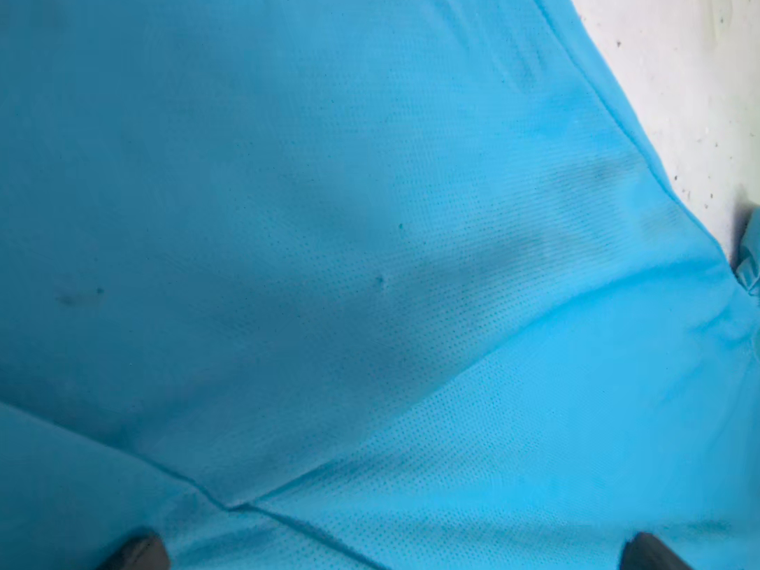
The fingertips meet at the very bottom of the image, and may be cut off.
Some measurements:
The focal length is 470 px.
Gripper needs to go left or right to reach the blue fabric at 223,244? left
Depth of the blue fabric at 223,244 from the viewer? around 10.2 cm
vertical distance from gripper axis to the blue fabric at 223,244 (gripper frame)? up 5.2 cm
